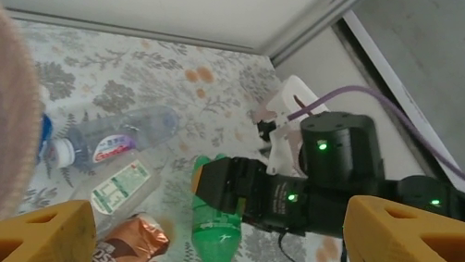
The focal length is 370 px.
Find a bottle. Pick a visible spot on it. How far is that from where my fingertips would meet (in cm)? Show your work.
Where the fingertips would meet: pixel (219, 216), depth: about 9.3 cm
Bottle: pixel (214, 228), depth: about 41.1 cm
Ahead = object depth - fingertip depth = 41.1 - 9.3 = 31.8 cm
Right of the fingertips: about 0.1 cm
Down from the fingertips: about 13.2 cm
Distance = sqrt(ahead^2 + right^2 + down^2) = sqrt(31.8^2 + 0.1^2 + 13.2^2) = 34.4 cm
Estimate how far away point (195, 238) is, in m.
0.421
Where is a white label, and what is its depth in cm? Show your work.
Location: (116, 189)
Edges: (111, 176), (127, 198)
Size in the image = sqrt((127 - 111)^2 + (198 - 176)^2) = 27 px
Physical size: about 3.0 cm
Distance from the camera = focal length * physical size / size in the image = 370 * 3.0 / 27 = 41.1 cm
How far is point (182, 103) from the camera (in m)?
0.633
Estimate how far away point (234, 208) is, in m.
0.406
